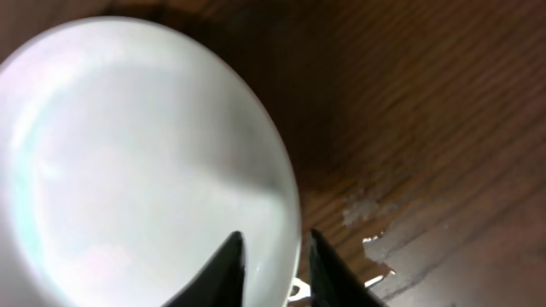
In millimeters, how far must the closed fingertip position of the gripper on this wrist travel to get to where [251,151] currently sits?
48

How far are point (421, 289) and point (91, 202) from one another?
17.4 centimetres

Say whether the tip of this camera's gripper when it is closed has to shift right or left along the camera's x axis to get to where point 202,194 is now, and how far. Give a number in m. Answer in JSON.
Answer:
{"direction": "left", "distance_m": 0.033}

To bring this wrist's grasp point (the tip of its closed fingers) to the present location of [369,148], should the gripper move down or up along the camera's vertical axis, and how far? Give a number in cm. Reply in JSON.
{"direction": "up", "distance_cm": 3.6}

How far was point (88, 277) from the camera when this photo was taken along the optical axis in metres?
0.154

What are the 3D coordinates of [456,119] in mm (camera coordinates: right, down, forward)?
(81, -14, 119)

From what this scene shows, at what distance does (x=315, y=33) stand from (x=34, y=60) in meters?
0.138

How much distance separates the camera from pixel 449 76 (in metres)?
0.118

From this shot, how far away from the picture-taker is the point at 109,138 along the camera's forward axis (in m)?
0.143

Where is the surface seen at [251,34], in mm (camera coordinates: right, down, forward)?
(-9, -56, 132)

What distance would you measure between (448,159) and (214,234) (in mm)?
113

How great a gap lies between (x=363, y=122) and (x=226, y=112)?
63 mm

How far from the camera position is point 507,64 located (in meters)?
0.114

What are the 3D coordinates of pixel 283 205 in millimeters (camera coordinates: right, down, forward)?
(6, 24, 126)

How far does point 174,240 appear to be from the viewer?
0.464 ft

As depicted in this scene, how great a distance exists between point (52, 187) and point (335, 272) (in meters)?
0.164

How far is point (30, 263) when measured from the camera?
0.158 meters

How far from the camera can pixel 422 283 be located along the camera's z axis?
12.8 cm

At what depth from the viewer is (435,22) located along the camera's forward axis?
4.62 inches

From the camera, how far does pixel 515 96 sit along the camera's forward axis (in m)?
0.114

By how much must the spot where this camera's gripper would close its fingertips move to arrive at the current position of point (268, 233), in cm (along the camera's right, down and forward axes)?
(-0.1, 0.3, 3.4)

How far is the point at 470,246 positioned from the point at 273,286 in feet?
0.298
